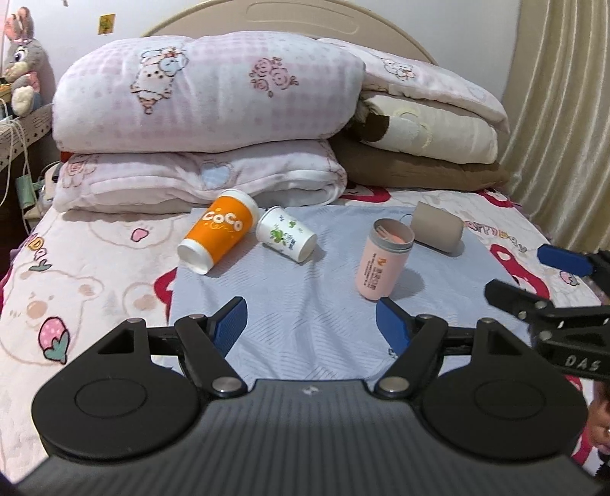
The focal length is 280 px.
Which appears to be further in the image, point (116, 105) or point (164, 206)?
point (164, 206)

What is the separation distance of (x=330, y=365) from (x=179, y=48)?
0.574m

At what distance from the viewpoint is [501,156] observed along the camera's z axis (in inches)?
44.68

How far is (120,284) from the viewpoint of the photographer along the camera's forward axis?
0.368 meters

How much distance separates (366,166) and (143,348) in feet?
2.235

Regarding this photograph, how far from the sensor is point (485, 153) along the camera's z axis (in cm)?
72.7

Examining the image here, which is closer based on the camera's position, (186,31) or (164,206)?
(164,206)

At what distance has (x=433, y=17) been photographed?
0.832 m

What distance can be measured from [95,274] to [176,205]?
0.215 meters

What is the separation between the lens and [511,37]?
2.928ft

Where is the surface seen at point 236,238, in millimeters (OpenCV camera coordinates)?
(-111, 3, 435)

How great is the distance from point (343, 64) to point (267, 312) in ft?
1.484

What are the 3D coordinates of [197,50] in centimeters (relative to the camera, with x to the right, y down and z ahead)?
(-19.7, -33.1, 40.2)

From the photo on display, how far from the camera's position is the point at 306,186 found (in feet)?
1.855

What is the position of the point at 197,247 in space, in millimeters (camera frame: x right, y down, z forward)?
(-153, 16, 375)

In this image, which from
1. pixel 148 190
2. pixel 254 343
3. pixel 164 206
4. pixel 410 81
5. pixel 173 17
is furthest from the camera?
pixel 173 17

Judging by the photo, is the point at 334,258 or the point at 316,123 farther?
the point at 316,123

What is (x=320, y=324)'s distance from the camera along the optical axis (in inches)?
13.97

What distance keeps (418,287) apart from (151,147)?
1.728 feet

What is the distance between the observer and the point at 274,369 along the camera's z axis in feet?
0.979

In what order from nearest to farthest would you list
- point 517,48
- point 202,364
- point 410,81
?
point 202,364, point 410,81, point 517,48

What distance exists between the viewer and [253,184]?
0.528 m

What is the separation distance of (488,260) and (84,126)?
832mm
